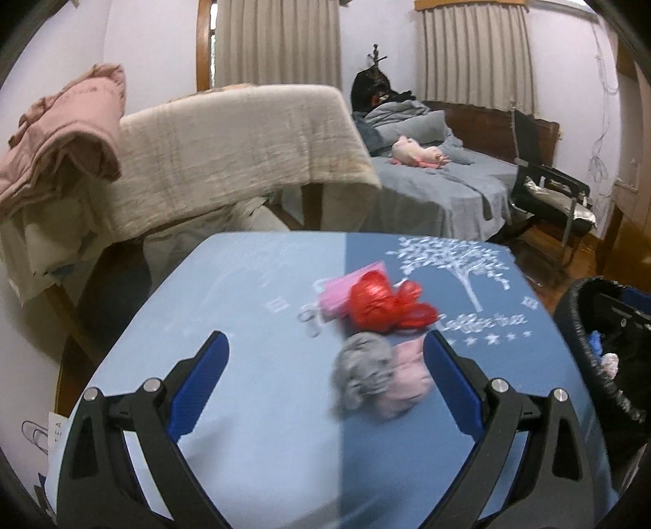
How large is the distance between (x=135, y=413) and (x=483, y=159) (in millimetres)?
2402

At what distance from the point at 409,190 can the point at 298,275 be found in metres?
0.726

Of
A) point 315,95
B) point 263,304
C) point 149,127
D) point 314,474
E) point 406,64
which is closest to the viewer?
point 314,474

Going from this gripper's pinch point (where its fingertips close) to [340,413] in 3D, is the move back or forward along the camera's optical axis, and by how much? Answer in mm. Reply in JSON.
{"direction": "forward", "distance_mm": 49}

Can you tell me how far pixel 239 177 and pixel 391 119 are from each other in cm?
148.5

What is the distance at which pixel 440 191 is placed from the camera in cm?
84.4

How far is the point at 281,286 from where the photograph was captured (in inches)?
12.72

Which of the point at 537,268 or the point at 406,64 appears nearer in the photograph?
the point at 537,268

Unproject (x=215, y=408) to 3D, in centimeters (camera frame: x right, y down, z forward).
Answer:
(-9.8, 12.3, 17.8)

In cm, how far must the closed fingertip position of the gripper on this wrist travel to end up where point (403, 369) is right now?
9.1

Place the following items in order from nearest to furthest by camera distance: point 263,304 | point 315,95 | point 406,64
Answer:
1. point 263,304
2. point 315,95
3. point 406,64

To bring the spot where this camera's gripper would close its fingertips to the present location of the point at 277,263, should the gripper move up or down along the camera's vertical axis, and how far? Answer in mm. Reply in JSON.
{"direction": "up", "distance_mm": 41}

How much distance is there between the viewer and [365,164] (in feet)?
1.976

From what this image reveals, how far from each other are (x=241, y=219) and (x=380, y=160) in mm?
1077

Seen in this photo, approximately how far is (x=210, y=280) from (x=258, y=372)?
0.180 metres

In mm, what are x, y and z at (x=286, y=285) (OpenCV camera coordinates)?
(-53, 23, 325)

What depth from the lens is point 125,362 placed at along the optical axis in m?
0.205

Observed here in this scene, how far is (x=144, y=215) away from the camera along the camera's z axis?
17.53 inches

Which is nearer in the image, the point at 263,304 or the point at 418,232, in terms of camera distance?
the point at 263,304

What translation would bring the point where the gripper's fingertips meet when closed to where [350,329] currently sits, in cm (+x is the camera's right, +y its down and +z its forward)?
(2.4, 3.1, 12.8)

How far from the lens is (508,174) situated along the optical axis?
1317 mm

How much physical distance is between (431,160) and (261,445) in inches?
51.94

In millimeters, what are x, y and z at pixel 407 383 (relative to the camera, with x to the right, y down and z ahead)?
(58, 83, 161)

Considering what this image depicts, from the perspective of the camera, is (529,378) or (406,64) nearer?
(529,378)

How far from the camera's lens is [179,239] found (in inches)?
62.88

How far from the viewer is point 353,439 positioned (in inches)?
6.29

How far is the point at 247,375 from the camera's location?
0.691 feet
